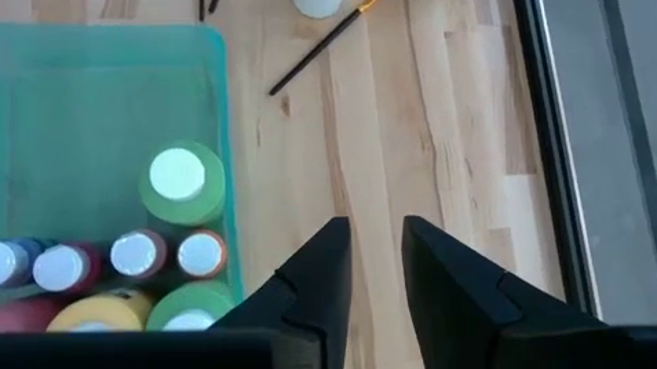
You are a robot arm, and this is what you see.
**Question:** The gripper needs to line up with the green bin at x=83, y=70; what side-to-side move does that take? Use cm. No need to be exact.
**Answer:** left by 24

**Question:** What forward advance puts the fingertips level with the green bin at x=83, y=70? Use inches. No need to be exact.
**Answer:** 12

